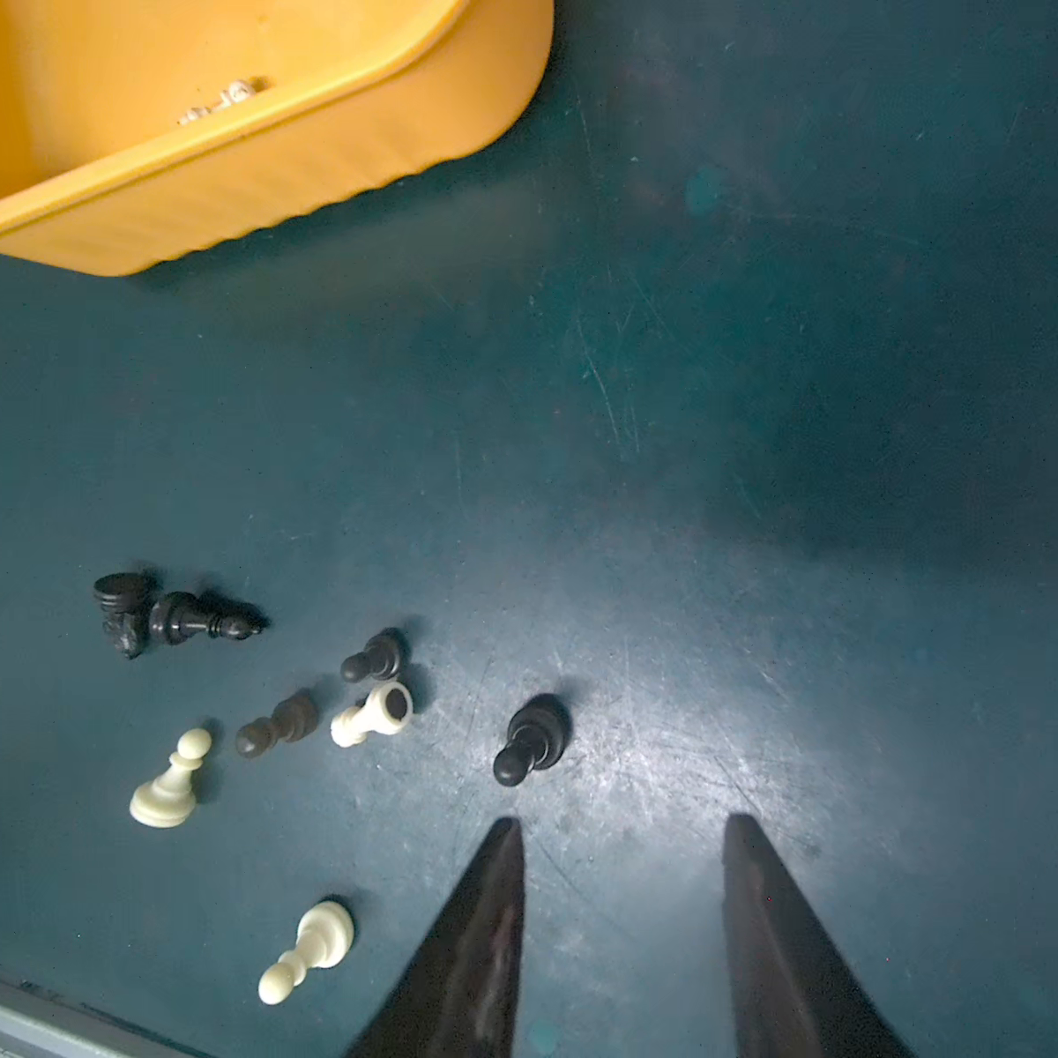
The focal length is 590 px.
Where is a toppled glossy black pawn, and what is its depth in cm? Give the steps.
Location: (379, 663)
Edges: (353, 682), (403, 640)
Size in the image = √((403 − 353)² + (682 − 640)²) = 65 px
Real size ≈ 2.3 cm
Depth = focal length × real size ÷ size in the image = 590 × 2.3 ÷ 65 = 20.9 cm
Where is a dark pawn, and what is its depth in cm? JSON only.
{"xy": [538, 733], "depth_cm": 20.6}
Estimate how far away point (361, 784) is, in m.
0.235
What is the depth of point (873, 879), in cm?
19.3
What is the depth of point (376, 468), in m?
0.230
